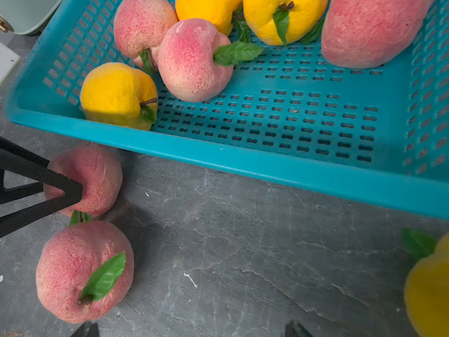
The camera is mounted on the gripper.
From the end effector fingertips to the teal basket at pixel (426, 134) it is eighteen centimetres.
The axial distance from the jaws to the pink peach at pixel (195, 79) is eighteen centimetres.
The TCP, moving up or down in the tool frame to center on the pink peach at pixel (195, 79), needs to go five centimetres up.
